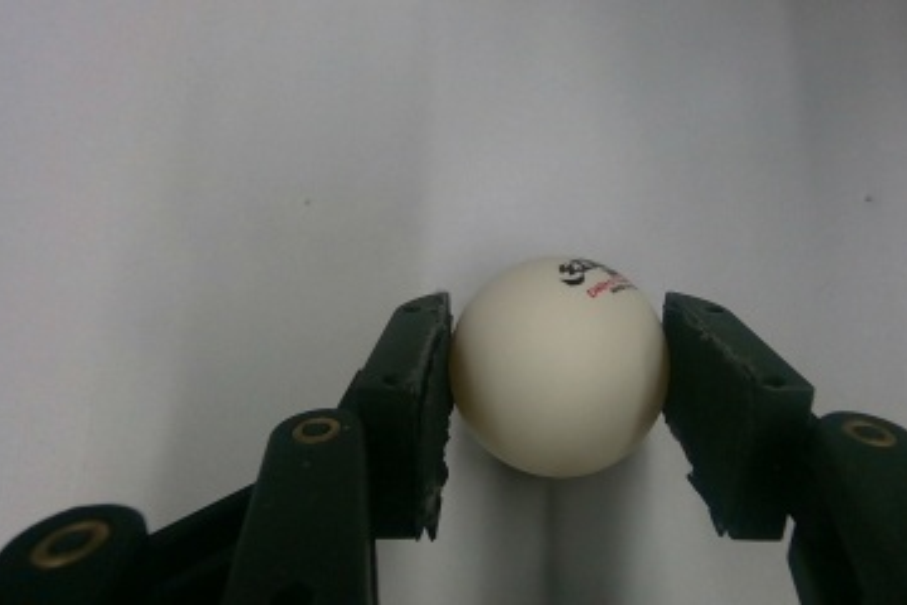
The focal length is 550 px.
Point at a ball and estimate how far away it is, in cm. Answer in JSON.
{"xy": [558, 366], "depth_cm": 7.2}
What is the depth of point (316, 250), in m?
0.132
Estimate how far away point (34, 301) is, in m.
0.131
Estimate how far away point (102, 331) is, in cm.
12.9
